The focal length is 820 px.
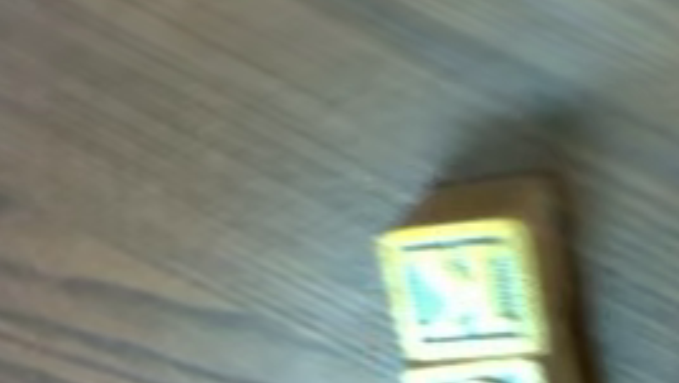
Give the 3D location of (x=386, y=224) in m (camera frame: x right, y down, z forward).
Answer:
(0.012, 0.008, 0.200)

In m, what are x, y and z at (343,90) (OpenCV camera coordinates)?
(0.002, -0.023, 0.193)

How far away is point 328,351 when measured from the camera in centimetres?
21.8

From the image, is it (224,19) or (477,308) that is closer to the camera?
(477,308)

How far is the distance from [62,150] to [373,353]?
95 mm

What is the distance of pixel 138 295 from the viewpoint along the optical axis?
236mm

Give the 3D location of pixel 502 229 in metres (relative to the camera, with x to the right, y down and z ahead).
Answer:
(0.032, 0.007, 0.156)

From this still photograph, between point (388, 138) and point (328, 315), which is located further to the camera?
point (328, 315)

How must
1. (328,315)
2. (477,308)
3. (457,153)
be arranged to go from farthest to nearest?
1. (328,315)
2. (457,153)
3. (477,308)

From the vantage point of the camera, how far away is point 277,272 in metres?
0.216

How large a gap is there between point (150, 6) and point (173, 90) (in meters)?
0.020

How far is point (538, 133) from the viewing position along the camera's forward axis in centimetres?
17.8

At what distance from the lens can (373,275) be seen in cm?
20.6

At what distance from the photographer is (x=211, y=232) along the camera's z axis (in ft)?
0.722

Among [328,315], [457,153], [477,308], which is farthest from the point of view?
[328,315]

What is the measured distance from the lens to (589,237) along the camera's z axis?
0.592 feet

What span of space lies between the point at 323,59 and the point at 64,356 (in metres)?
0.122

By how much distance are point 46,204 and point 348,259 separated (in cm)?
8.5

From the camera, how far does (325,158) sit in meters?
0.201

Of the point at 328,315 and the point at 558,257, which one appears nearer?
the point at 558,257

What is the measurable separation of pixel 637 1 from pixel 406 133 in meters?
0.059

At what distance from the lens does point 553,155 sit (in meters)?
0.178

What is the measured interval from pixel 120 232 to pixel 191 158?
0.105ft
